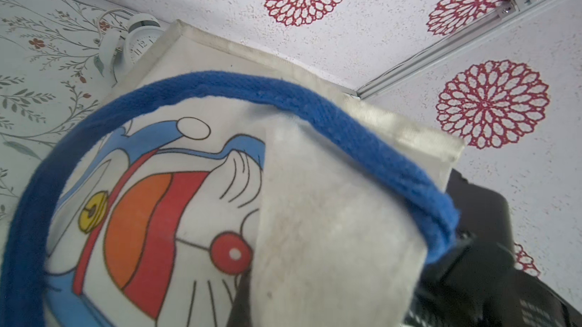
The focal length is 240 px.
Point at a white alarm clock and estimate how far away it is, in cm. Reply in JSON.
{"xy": [125, 46], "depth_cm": 33.6}
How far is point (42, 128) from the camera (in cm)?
29.4
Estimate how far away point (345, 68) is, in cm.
71.7
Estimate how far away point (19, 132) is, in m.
0.281
